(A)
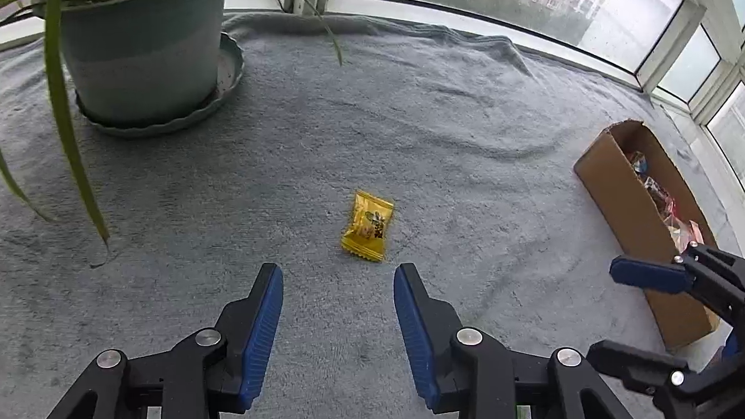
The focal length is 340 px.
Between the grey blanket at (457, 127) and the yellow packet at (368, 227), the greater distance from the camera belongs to the grey blanket.
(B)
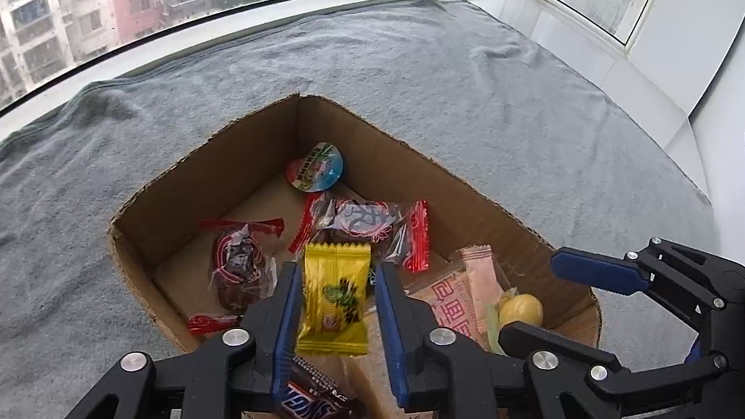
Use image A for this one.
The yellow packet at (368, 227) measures twenty-five millimetres across.
